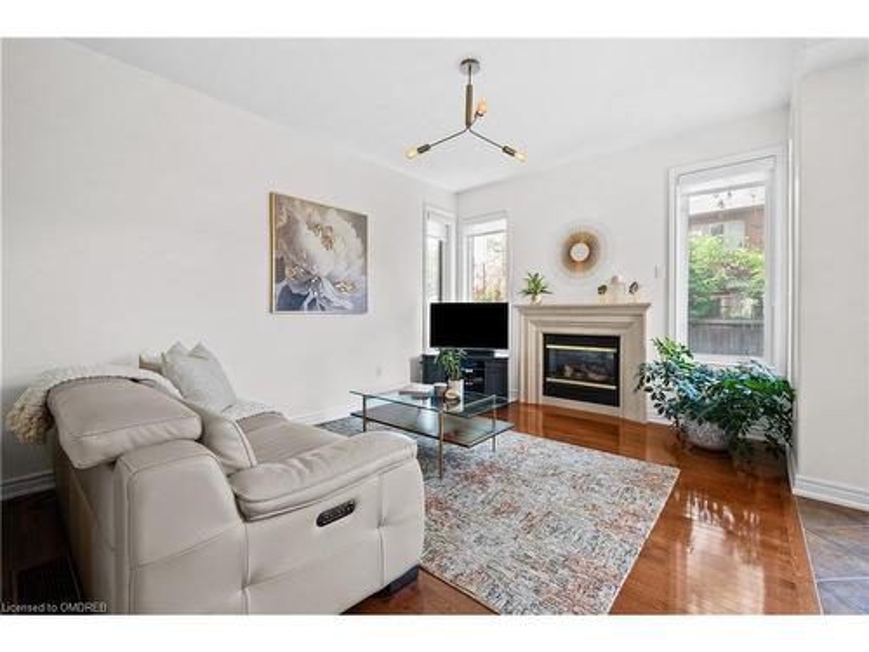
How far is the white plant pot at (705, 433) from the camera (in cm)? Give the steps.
Opposite edges: (682, 432), (728, 438)
Real size ≈ 35.5 cm
Size in pixels = √((728 − 682)² + (438 − 432)²) = 46 px
Focal length ≈ 400 px
Distance = focal length × real size / size in pixels = 400 × 35.5 / 46 = 308.7 cm
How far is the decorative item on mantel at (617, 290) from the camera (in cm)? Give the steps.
Opposite edges: (616, 275), (616, 303)
Real size ≈ 28.7 cm
Size in pixels = 303 − 275 = 28 px
Distance = focal length × real size / size in pixels = 400 × 28.7 / 28 = 410.0 cm
